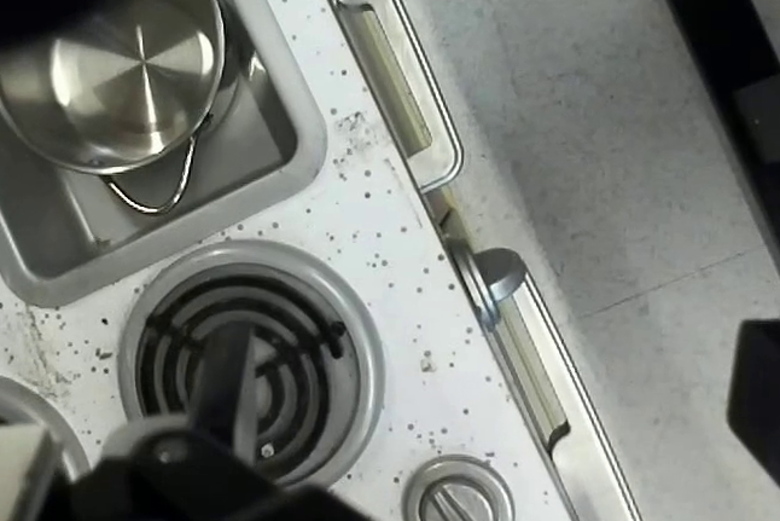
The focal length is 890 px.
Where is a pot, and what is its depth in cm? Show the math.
Location: (138, 76)
Opposite edges: (44, 158), (224, 30)
Size in the image = sqrt((224 - 44)**2 + (158 - 30)**2) = 221 px
True size ~ 11.8 cm
Distance = focal length * true size / size in the image = 890 * 11.8 / 221 = 47.5 cm
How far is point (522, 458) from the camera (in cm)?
42.4
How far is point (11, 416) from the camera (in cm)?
46.6
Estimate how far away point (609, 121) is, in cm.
97.2
